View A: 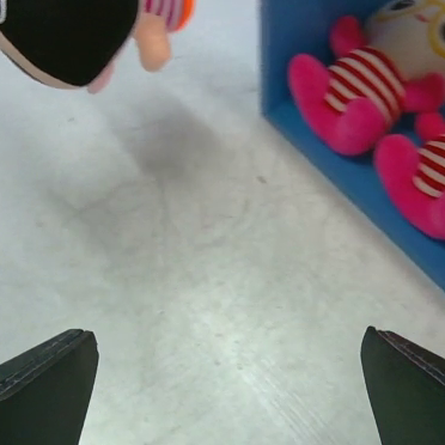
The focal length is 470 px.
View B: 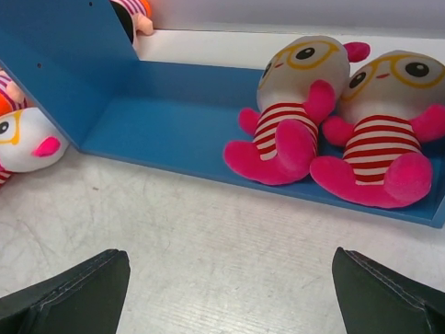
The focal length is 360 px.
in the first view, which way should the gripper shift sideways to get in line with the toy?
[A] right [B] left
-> [A]
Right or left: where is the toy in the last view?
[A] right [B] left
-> [A]
